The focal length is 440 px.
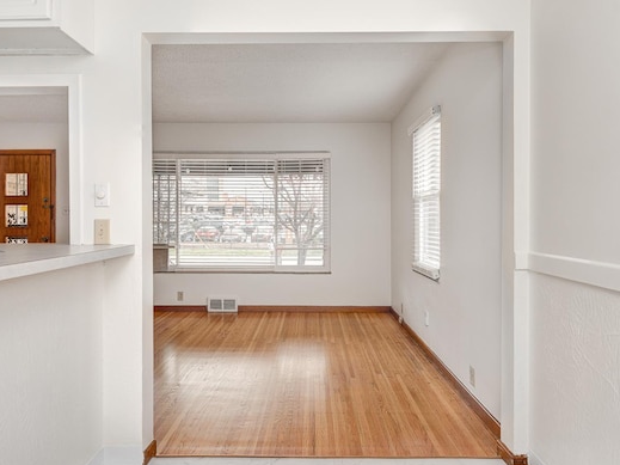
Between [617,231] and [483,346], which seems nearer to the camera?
[617,231]

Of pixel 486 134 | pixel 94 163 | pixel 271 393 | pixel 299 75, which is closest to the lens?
pixel 94 163

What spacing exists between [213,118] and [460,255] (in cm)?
379

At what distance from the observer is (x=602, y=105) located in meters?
1.54

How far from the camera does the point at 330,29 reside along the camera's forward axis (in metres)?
2.04

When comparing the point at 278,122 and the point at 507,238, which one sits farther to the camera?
the point at 278,122

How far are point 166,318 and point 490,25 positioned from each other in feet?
15.9

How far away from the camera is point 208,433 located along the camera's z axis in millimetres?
2470

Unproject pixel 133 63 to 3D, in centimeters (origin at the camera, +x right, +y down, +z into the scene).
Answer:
(-84, -81, 208)

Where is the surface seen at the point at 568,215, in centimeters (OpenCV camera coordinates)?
(105, -7, 176)

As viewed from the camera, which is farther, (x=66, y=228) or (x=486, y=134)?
(x=66, y=228)

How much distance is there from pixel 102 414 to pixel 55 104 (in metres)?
4.10

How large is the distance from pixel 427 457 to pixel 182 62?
10.8 feet

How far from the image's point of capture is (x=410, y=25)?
2.03 m

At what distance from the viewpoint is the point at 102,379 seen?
2.12 metres

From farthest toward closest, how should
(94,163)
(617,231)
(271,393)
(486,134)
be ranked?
(271,393)
(486,134)
(94,163)
(617,231)

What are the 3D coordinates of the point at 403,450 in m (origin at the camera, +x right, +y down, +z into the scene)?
(0.49, 1.13, 2.29)

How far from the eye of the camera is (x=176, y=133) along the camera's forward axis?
5.87 m

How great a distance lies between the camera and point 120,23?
2.08 m

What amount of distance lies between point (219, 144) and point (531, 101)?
4.48 m

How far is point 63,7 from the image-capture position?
184 centimetres

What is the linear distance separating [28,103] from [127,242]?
384 centimetres

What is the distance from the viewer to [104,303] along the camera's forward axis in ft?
6.95
